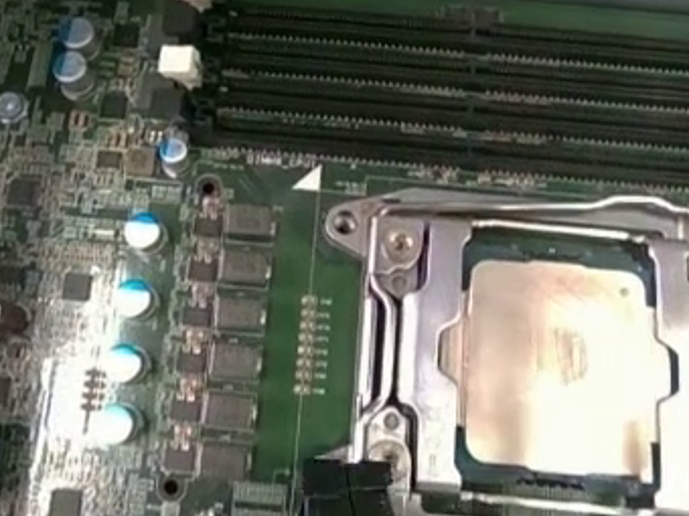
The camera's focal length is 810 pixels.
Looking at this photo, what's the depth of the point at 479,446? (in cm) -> 17.0 centimeters or so.
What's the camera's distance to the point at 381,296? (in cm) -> 17.8 centimeters, roughly.
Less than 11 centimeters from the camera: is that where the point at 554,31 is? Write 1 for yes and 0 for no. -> 0
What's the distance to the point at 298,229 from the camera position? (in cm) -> About 18.4 centimeters.
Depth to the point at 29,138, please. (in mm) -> 184 millimeters from the camera.
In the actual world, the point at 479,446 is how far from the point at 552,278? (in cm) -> Just about 3.9 centimeters.
